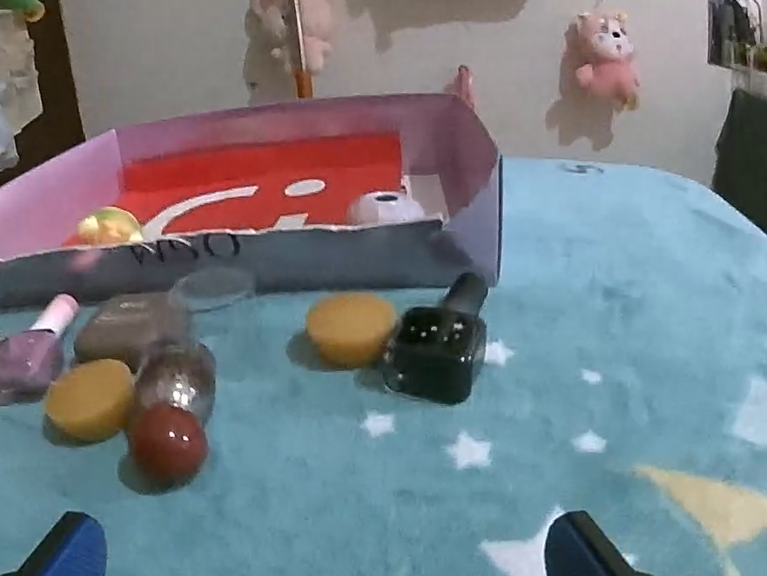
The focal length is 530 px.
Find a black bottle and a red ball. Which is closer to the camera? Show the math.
Black bottle: pixel (436, 348), depth ≈ 18.7 cm
Red ball: pixel (168, 441), depth ≈ 16.1 cm
Compare the depths: 16.1 < 18.7
Closer to the camera: red ball
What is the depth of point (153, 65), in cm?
123.2
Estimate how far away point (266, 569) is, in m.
0.142
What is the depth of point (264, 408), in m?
0.201
